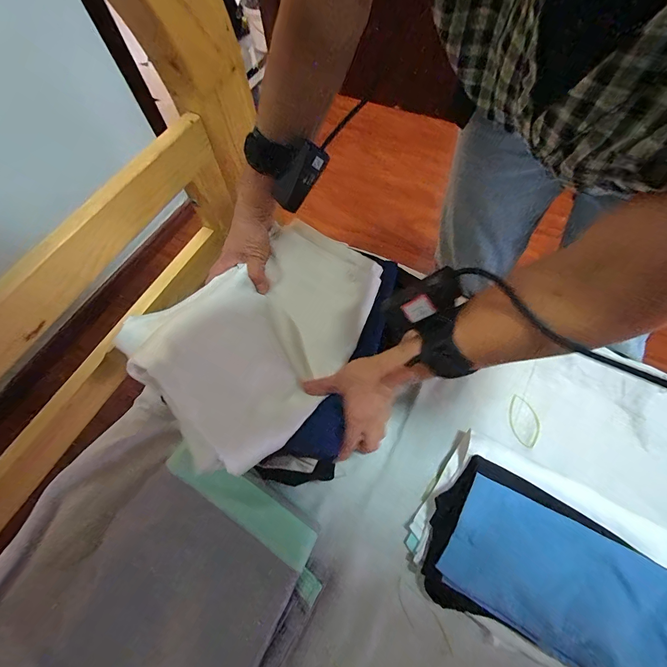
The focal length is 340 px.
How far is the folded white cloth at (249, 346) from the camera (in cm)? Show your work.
Endpoints: (170, 410), (380, 266)
Real size ≈ 29.3 cm
Apparent size = sqrt((380 - 170)^2 + (410 - 266)^2) = 255 px
Distance from the camera = focal length * real size / apparent size = 340 * 29.3 / 255 = 39.1 cm
